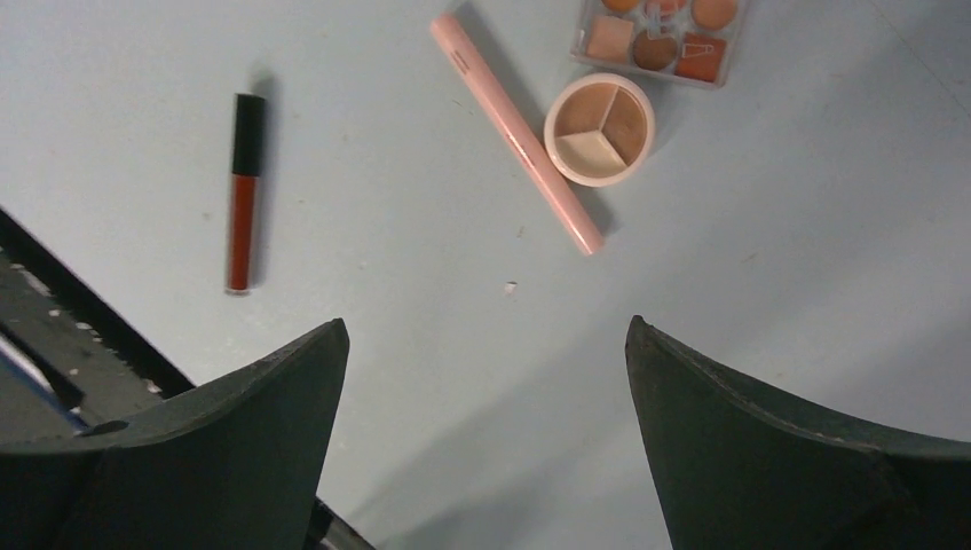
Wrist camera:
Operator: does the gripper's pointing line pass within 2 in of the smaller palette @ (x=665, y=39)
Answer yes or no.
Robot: no
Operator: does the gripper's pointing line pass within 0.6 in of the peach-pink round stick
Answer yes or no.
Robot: no
